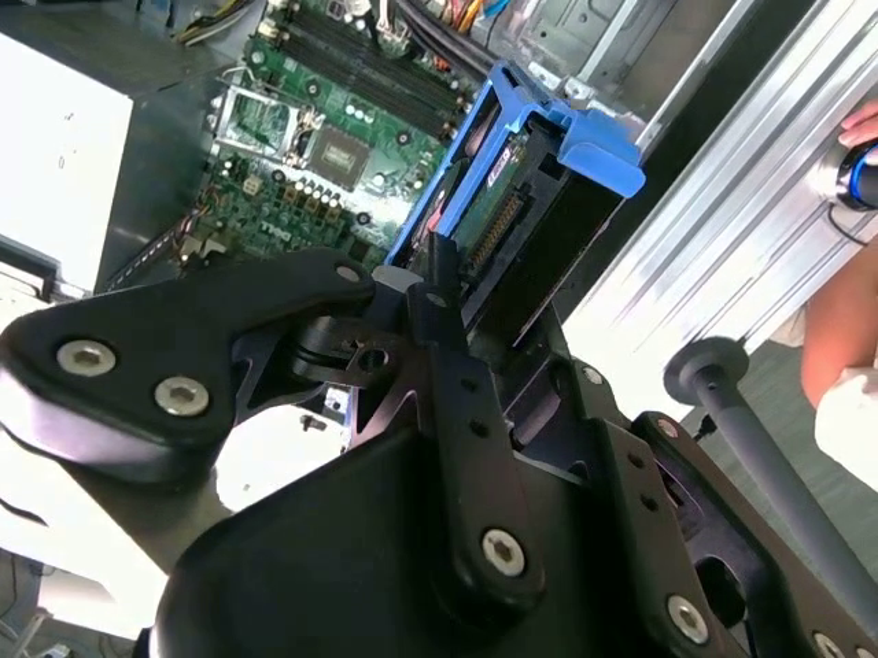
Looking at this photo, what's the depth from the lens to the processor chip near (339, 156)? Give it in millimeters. 423
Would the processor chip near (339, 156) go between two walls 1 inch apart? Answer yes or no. No
